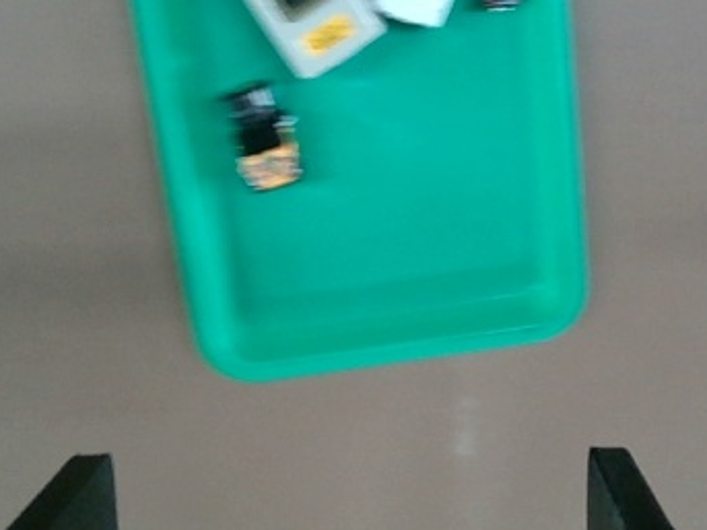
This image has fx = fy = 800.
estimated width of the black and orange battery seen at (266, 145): 3.5 cm
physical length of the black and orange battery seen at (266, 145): 6.9 cm
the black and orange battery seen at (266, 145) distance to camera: 50.7 cm
